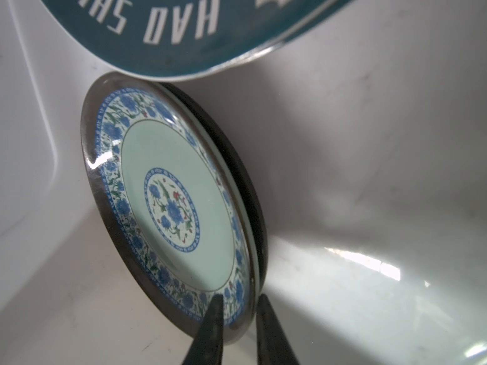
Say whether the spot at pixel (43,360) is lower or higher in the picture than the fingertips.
The spot at pixel (43,360) is lower in the picture.
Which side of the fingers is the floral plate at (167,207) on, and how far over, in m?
Taken left-right from the claw, the floral plate at (167,207) is located 0.045 m to the left.
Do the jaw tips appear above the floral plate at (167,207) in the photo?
No.
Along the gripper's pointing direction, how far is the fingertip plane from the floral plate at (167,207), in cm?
The along-axis distance from the fingertips to the floral plate at (167,207) works out to 5.5 cm.
